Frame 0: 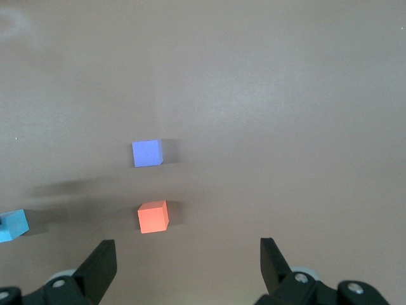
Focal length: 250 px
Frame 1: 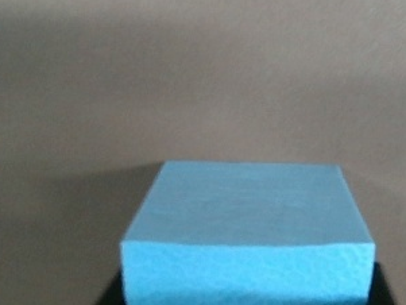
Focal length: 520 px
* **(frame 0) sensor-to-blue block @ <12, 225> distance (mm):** 609
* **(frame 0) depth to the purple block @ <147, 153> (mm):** 577
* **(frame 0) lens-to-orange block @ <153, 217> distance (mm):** 602
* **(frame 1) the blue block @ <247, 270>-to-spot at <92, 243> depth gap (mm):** 70
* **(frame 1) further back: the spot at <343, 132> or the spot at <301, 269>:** spot at <343, 132>
